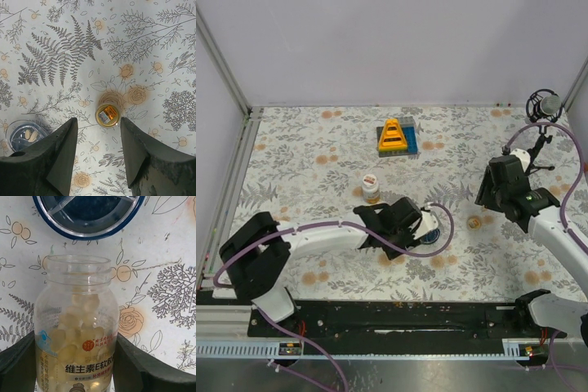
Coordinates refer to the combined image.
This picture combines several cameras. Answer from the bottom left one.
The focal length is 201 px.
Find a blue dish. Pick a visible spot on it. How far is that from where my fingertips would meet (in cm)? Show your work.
Where the fingertips would meet: at (75, 334), depth ≈ 14.9 cm
Blue dish: at (90, 236), depth ≈ 13.5 cm
Ahead = object depth - fingertip depth = 13.5 - 14.9 = -1.4 cm
Right of the fingertips ≈ 1.0 cm
Down from the fingertips ≈ -6.8 cm
Distance = sqrt(ahead^2 + right^2 + down^2) = sqrt((-1.4)^2 + 1.0^2 + (-6.8)^2) = 7.0 cm
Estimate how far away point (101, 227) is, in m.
0.133
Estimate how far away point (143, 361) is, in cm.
8.7
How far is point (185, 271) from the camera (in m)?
0.147
